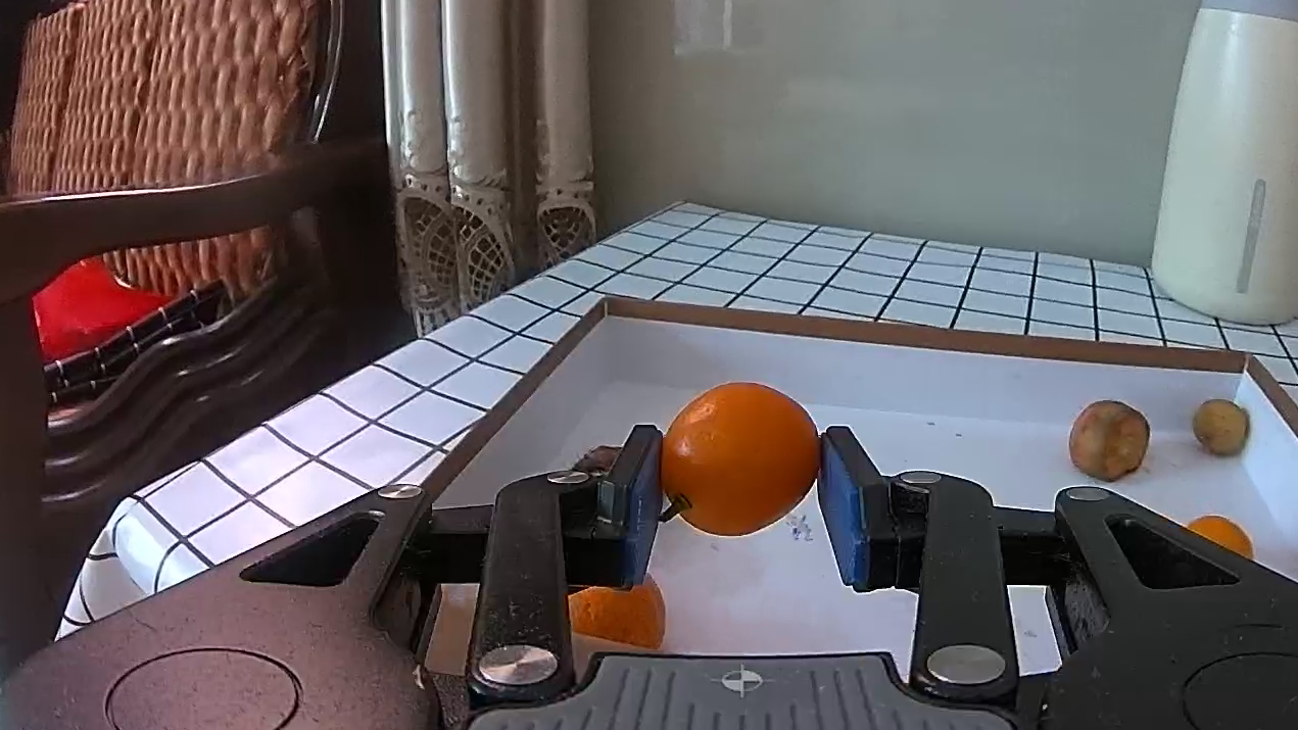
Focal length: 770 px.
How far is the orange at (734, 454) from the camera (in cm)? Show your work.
Physical span ≈ 2.8 cm
Edge pixels: (686, 406), (790, 510)
Span in the image = √((790 − 686)² + (510 − 406)²) = 147 px
Distance from the camera = focal length × physical span ÷ span in the image = 770 × 2.8 ÷ 147 = 14.7 cm
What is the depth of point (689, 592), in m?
0.25
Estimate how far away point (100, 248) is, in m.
0.44
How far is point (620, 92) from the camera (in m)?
0.76
